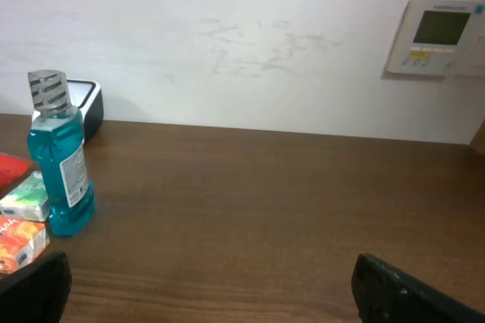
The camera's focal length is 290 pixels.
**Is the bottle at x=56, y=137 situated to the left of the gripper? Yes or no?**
yes

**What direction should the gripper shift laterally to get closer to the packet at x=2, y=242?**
left

